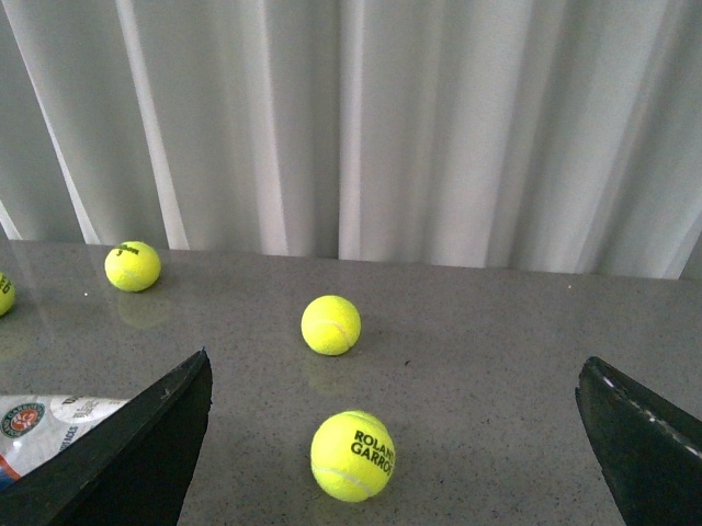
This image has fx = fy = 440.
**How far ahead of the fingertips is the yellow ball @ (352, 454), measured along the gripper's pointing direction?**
138 mm.

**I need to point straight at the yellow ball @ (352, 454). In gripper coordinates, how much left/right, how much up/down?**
7 mm to the left / 216 mm down.

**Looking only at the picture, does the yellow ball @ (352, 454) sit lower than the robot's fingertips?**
Yes.

